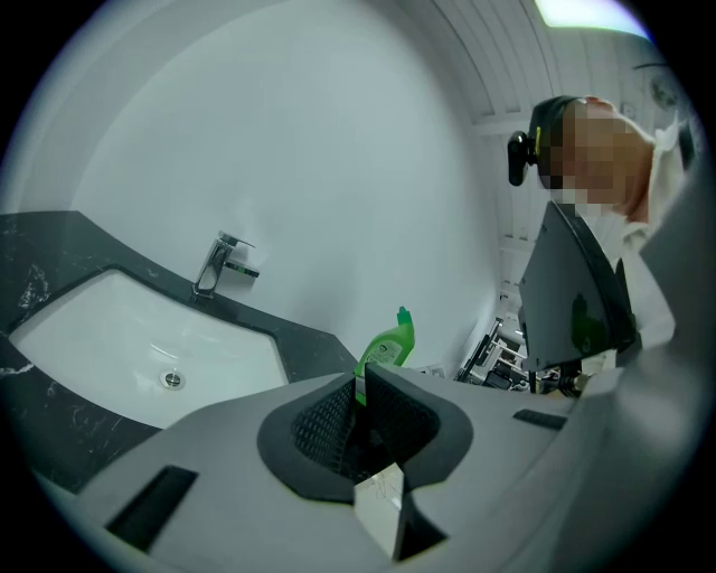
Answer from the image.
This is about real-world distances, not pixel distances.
> what is distance between point (324, 328) and point (253, 302)
The distance is about 295mm.
> Point (324, 328) and point (332, 195): which is further from the camera?
I'd go with point (324, 328).
> Tell me the distance from the camera to point (360, 159).
It's 531mm away.
> Which is nearer to us in this shot, point (247, 169) or point (253, 302)?
Point (247, 169) sits closer.
> please estimate depth for point (437, 351)
Point (437, 351) sits about 1592mm away.
